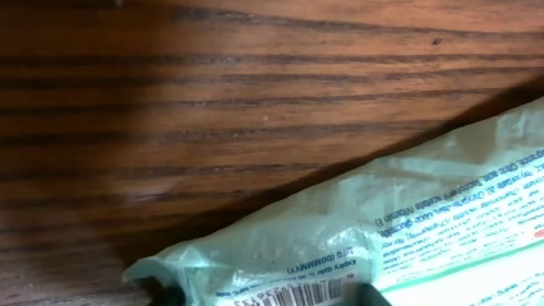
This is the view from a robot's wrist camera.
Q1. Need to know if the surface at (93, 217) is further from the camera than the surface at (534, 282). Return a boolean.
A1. false

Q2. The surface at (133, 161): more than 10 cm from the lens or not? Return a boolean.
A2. false

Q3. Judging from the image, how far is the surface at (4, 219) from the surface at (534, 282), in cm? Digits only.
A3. 12.5

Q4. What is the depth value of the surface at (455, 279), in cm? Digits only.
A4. 10.0

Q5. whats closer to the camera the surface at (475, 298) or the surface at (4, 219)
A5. surface at (4, 219)

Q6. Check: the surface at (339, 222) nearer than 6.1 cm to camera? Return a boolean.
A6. false

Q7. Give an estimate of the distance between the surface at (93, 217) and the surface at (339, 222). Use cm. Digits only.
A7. 4.8

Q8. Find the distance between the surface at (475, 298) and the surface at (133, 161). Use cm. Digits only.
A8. 9.0

